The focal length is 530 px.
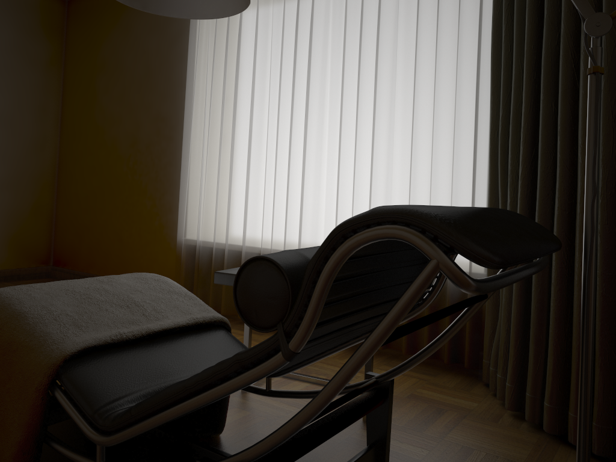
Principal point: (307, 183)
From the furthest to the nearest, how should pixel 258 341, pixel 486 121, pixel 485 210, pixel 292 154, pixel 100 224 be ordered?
pixel 100 224 → pixel 292 154 → pixel 258 341 → pixel 486 121 → pixel 485 210

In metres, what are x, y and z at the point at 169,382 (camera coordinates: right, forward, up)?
(-0.34, 1.31, -0.49)

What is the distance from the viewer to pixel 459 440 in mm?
1812

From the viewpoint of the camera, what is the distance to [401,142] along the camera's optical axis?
9.09ft

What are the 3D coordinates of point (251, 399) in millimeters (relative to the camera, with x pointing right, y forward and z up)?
(-223, 2086, -850)

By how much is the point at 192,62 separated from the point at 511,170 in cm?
234

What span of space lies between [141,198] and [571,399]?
317 cm

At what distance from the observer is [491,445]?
5.85 ft

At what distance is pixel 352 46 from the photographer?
2945 millimetres

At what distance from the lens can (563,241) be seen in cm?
186

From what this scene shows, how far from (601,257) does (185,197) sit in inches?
104

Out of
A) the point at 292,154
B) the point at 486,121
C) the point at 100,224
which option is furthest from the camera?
the point at 100,224

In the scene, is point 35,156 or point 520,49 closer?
point 520,49

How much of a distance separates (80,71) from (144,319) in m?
3.67

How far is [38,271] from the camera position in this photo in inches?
181

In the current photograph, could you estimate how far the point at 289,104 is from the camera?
3188 mm

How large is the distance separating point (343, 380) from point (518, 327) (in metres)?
1.48

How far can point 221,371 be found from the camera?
3.09 feet

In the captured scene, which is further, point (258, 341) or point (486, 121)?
point (258, 341)

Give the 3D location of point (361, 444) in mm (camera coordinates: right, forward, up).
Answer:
(177, 1748, -859)

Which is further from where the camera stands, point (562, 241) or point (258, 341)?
point (258, 341)

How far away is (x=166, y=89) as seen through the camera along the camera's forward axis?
12.9 ft

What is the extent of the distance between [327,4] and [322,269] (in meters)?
2.49
